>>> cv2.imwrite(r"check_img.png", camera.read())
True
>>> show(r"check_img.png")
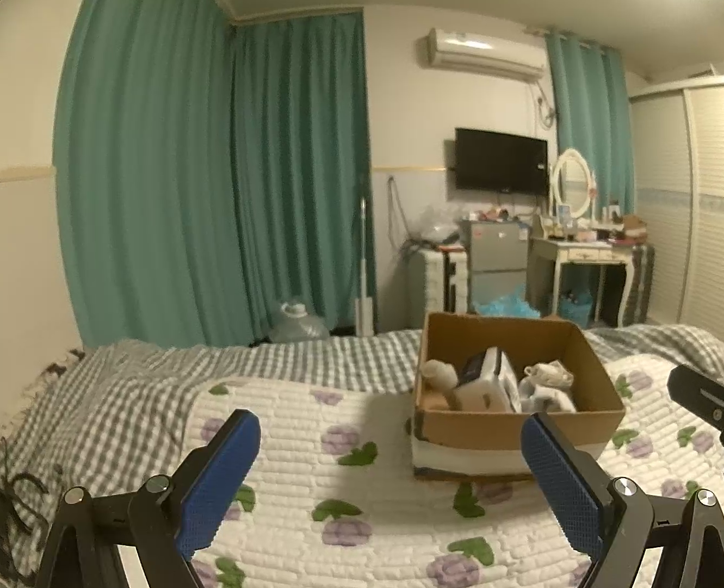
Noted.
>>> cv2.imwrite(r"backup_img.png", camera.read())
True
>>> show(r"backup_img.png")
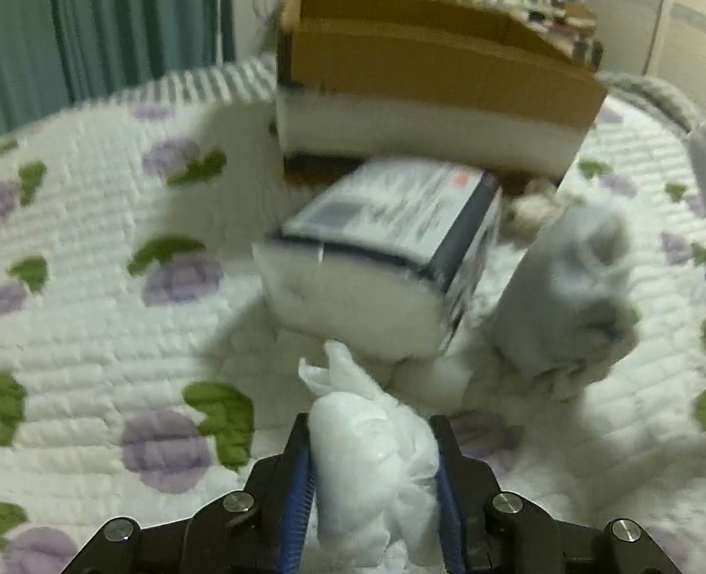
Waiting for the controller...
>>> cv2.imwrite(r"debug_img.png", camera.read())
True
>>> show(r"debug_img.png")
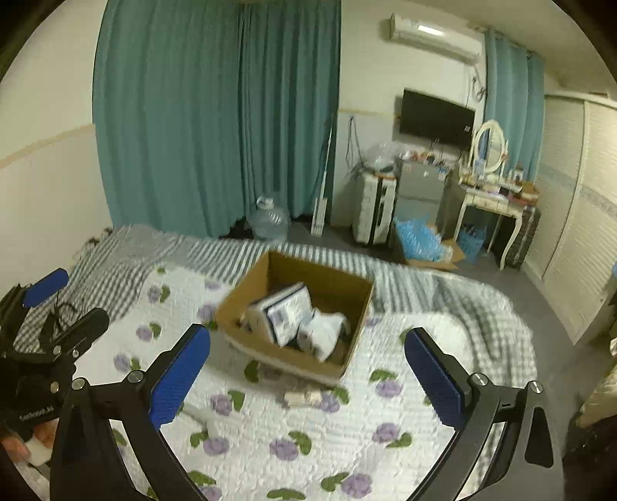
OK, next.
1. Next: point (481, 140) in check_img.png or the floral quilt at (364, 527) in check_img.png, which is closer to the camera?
the floral quilt at (364, 527) in check_img.png
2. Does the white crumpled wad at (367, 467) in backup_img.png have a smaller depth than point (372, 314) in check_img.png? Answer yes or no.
yes
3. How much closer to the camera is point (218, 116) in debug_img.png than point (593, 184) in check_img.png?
49 cm
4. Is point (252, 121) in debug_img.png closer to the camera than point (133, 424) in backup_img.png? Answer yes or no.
no
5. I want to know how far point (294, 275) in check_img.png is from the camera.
232 cm
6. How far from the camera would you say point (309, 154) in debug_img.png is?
213 cm
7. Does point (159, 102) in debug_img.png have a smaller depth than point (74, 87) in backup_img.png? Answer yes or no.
yes
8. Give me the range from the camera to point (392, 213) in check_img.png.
221 cm
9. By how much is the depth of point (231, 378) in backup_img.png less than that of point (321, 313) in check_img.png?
221 cm
